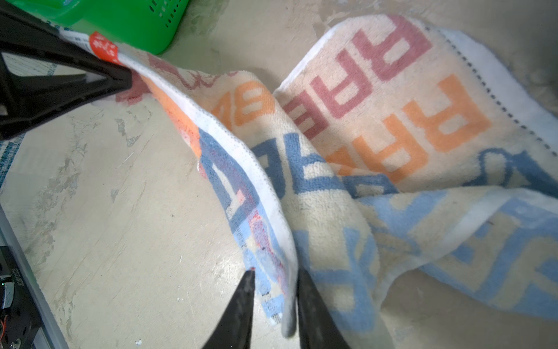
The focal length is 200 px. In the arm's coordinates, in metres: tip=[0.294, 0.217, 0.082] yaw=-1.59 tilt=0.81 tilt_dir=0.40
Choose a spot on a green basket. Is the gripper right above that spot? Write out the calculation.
Green basket: at (140, 23)
Spot straight below the gripper: (282, 278)
Offset right in the image: about -0.176 m
Offset up in the image: about 0.242 m
Image right, in the arm's axes = (cos(yaw), sin(yaw)) = (cos(-1.59), sin(-1.59)) = (-0.019, -1.000)
Image up, in the arm's axes = (-sin(yaw), cos(yaw)) = (1.000, -0.019)
Move = offset right * image right + offset up * image up = -0.176 * (-0.019, -1.000) + 0.242 * (1.000, -0.019) = (0.245, 0.171) m
Target = tip + move = (0.294, 0.217) + (0.245, 0.171) = (0.539, 0.388) m
Distance to move = sqrt(0.245^2 + 0.171^2) = 0.299 m
Lined up (within 0.02 m)? 0.299 >= 0.02, so no
